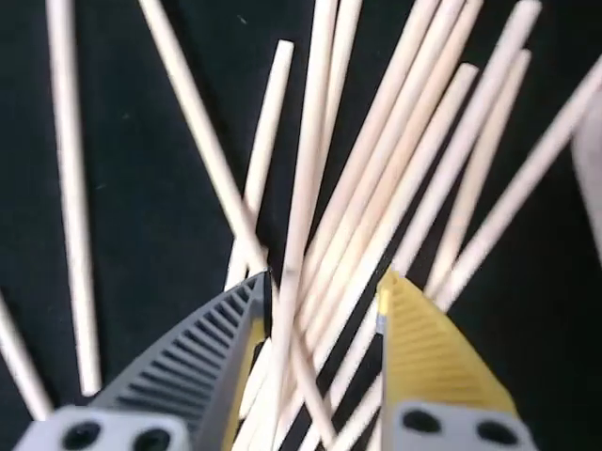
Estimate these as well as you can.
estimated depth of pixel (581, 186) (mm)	127
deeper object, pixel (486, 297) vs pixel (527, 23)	pixel (486, 297)
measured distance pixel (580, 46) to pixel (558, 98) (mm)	14
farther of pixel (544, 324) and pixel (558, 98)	pixel (544, 324)
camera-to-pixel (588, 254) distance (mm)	133
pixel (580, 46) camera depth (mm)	116
